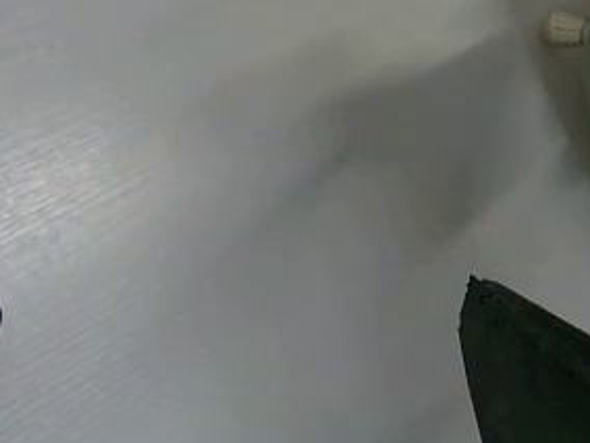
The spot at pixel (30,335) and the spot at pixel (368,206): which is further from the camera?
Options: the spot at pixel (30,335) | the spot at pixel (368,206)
the spot at pixel (368,206)
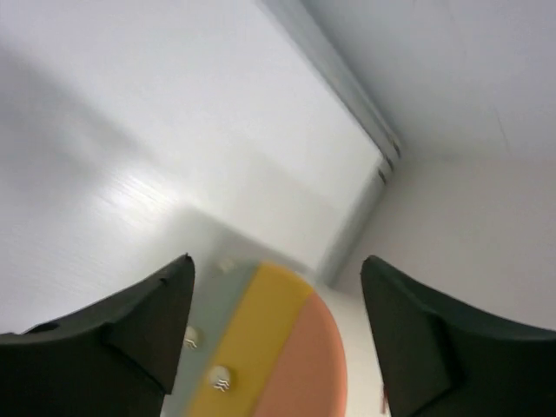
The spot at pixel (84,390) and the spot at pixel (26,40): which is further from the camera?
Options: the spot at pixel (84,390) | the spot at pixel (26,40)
the spot at pixel (26,40)
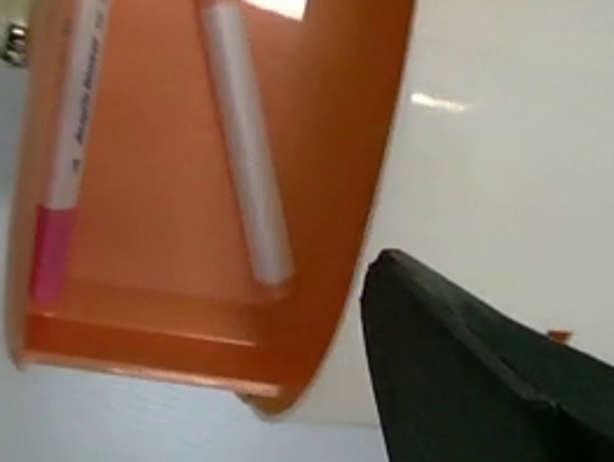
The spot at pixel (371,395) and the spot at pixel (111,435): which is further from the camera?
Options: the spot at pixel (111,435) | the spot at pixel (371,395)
the spot at pixel (111,435)
